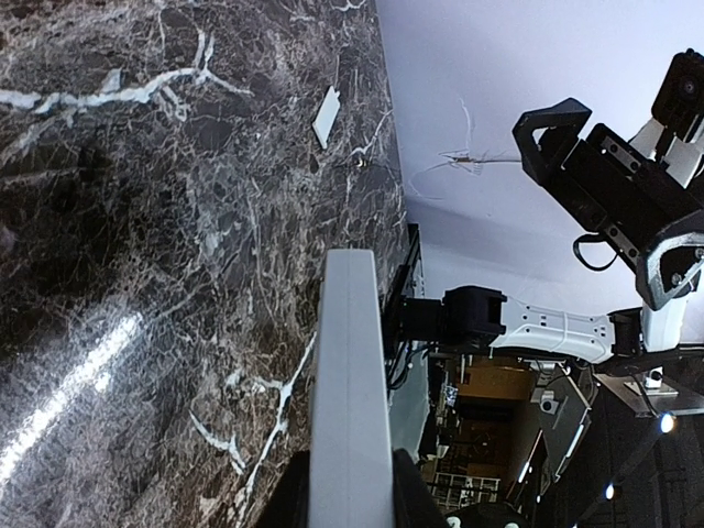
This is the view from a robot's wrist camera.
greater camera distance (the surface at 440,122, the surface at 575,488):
surface at 575,488
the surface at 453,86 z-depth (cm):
54.1
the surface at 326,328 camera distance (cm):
11.5
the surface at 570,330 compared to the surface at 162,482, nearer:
surface at 162,482
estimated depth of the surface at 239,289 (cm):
21.3
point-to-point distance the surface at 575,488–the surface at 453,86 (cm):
551.0
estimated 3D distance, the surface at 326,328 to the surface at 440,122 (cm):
55.9
